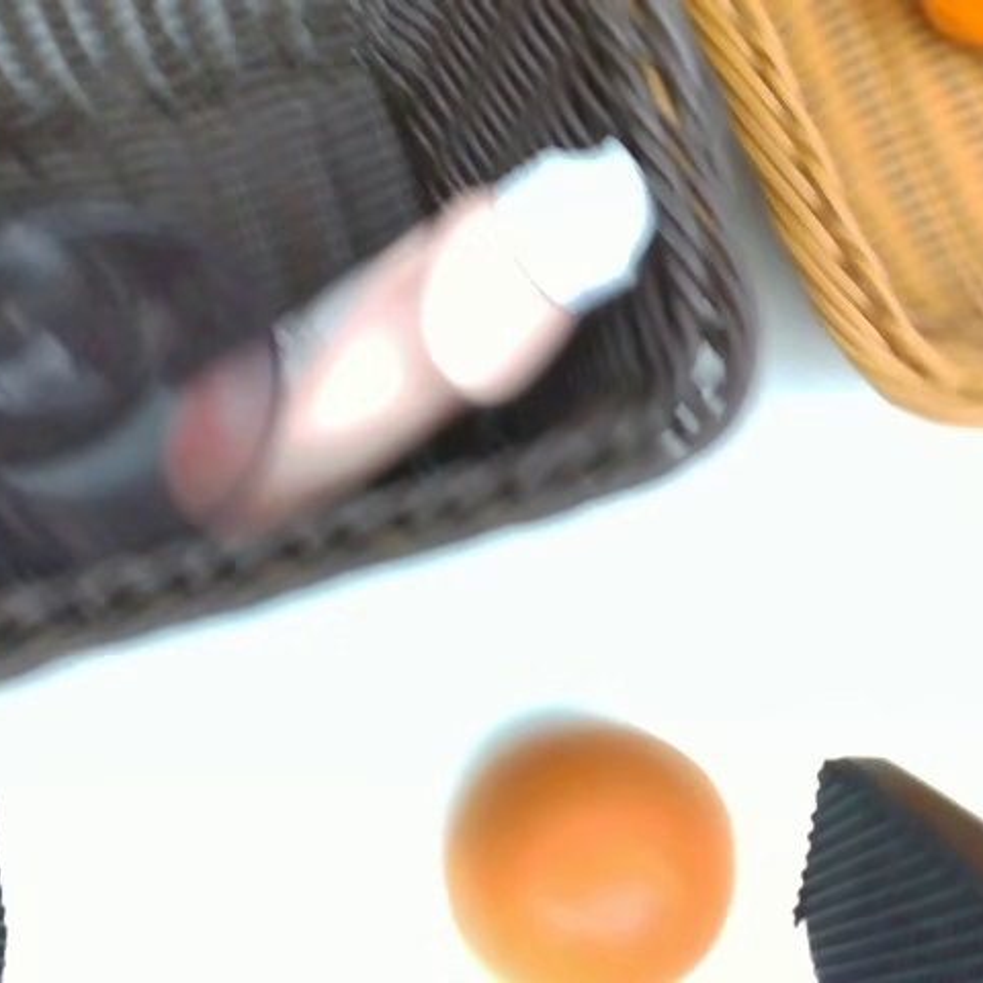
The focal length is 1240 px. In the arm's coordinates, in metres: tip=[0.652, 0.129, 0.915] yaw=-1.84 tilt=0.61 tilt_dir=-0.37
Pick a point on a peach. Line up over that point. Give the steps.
Peach: at (590, 844)
Where the gripper would land: (336, 773)
Offset right in the image ≈ 0.049 m
Offset up in the image ≈ -0.013 m
Image right, in the arm's axes = (cos(yaw), sin(yaw)) = (cos(-1.84), sin(-1.84)) = (-0.266, -0.964)
Image up, in the arm's axes = (-sin(yaw), cos(yaw)) = (0.964, -0.266)
Move = offset right × image right + offset up × image up = 0.049 × (-0.266, -0.964) + (-0.013) × (0.964, -0.266) = (-0.026, -0.044) m
Goal = tip + move = (0.652, 0.129) + (-0.026, -0.044) = (0.626, 0.085) m
Distance to move = √((-0.026)² + (-0.044)²) = 0.051 m
Already lined up (within 0.02 m)? 0.051 ≥ 0.02, so no
